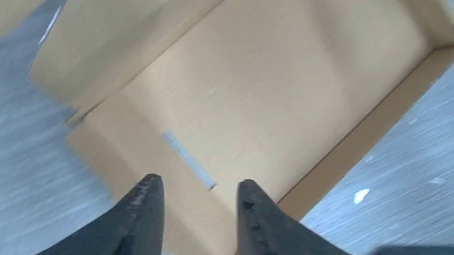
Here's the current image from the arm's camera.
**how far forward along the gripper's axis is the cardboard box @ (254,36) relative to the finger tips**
155mm more.

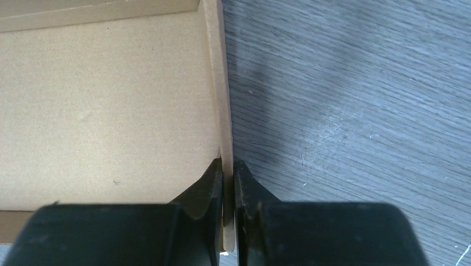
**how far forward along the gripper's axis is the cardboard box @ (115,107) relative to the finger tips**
25mm more.

